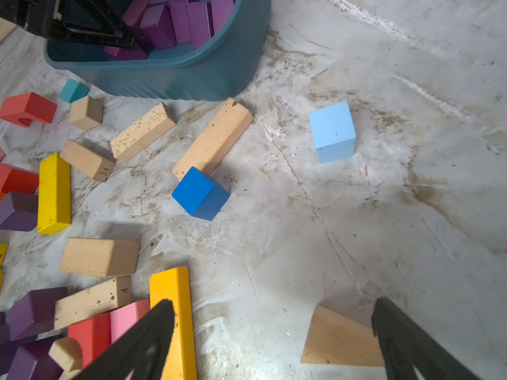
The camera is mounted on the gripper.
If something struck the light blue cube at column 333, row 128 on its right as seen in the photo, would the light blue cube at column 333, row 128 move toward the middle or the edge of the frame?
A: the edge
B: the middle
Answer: B
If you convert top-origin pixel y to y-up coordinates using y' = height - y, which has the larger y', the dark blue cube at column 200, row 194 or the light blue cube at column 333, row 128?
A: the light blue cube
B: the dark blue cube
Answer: A
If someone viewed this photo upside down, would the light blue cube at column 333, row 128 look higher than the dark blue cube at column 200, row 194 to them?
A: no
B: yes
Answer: A
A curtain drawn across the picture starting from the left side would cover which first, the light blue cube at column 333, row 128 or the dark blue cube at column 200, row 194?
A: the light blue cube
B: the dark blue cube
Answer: B
